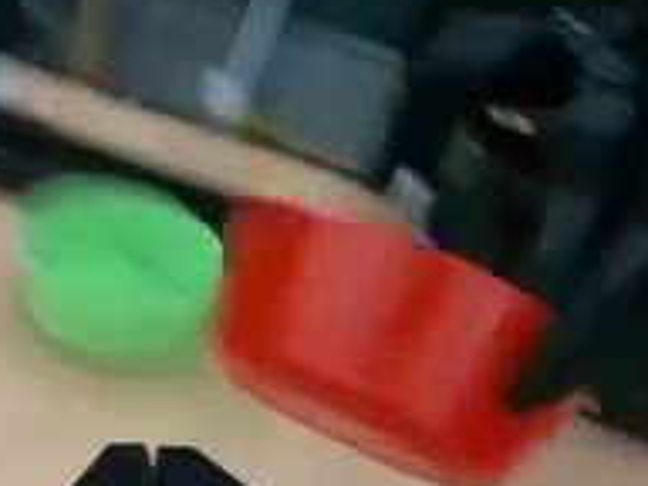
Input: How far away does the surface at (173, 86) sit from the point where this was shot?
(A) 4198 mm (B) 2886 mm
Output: B
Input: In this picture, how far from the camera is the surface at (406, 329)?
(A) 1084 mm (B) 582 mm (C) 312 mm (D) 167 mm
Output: C
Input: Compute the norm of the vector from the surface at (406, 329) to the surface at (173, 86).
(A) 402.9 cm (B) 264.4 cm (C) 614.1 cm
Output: B
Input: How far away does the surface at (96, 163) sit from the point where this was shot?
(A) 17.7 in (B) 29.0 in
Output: B
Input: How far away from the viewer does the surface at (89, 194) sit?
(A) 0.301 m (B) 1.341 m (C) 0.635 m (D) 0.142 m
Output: C
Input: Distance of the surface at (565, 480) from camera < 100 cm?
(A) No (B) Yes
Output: B
